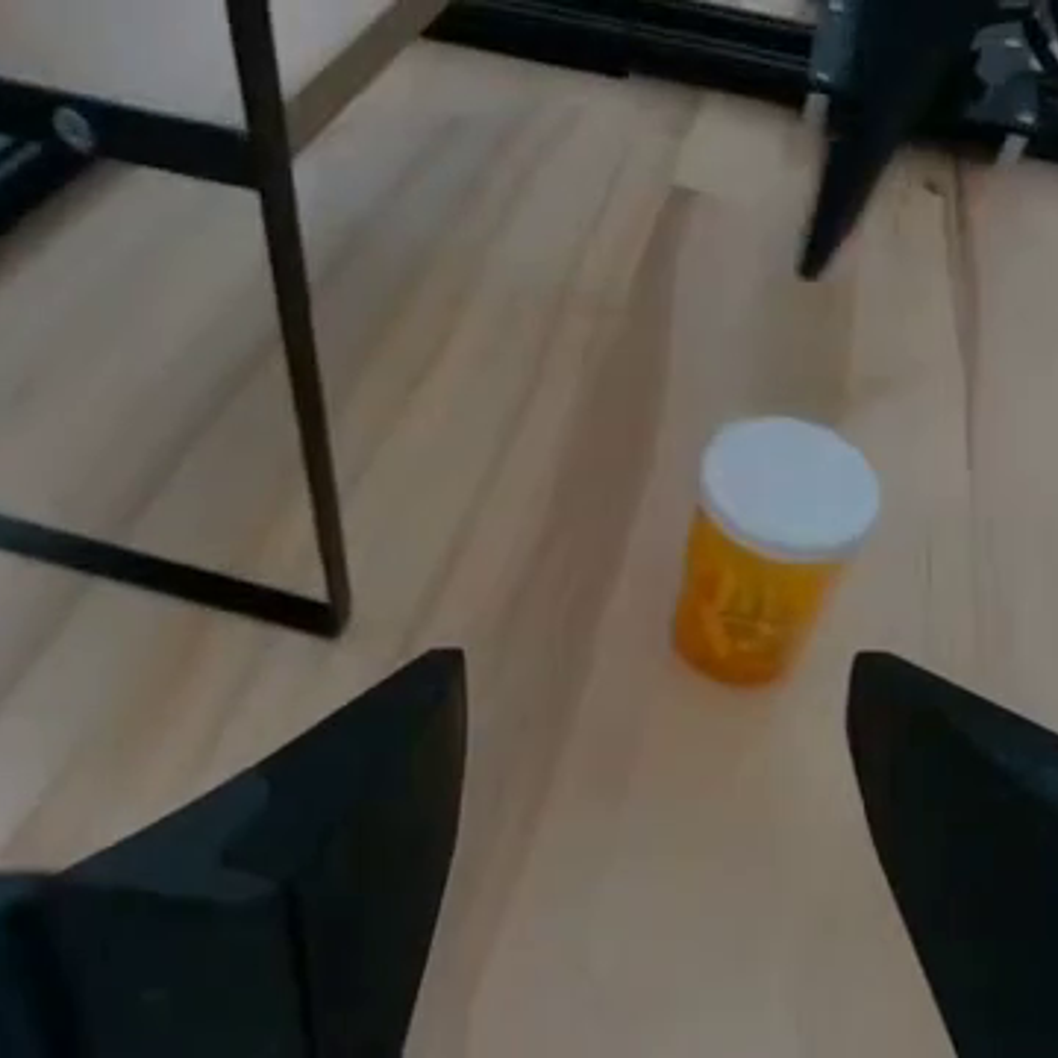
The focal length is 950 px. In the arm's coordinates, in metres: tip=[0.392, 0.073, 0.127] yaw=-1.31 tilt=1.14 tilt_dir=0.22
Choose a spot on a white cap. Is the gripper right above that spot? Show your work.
White cap: pixel (789, 480)
Going straight down, the gripper lands: below the picture
Gap right in the picture ≈ 0.045 m
Gap up in the picture ≈ 0.114 m
Picture right, in the arm's axes = (cos(yaw), sin(yaw)) = (cos(-1.31), sin(-1.31)) = (0.258, -0.966)
Picture up, in the arm's axes = (-sin(yaw), cos(yaw)) = (0.966, 0.258)
Move = gap right × picture right + gap up × picture up = 0.045 × (0.258, -0.966) + 0.114 × (0.966, 0.258) = (0.122, -0.014) m
Target = tip + move = (0.392, 0.073) + (0.122, -0.014) = (0.514, 0.059) m
Length of the move = √(0.122² + (-0.014)²) = 0.123 m
Lined up (within 0.02 m)? 0.123 ≥ 0.02, so no
